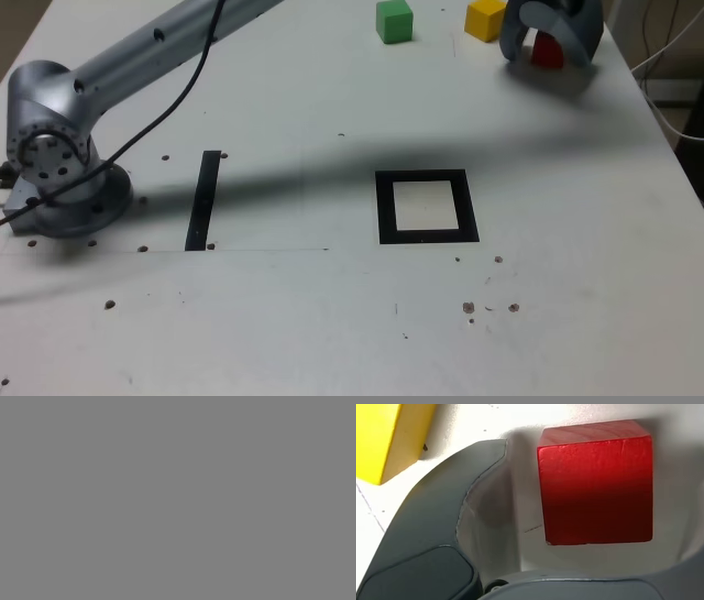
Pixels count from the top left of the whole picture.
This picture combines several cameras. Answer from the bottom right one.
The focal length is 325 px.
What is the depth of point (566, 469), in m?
0.115
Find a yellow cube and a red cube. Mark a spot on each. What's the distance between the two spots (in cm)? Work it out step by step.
Yellow cube: at (362, 415), depth ≈ 12.3 cm
Red cube: at (596, 483), depth ≈ 11.5 cm
Gap in the image plane ≈ 9.0 cm
Depth gap = 12.3 - 11.5 = 0.8 cm
Total distance = √(gap in the image plane² + depth gap²) = √(9.0² + 0.8²) = 9.0 cm
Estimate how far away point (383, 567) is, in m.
0.072
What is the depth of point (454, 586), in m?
0.066
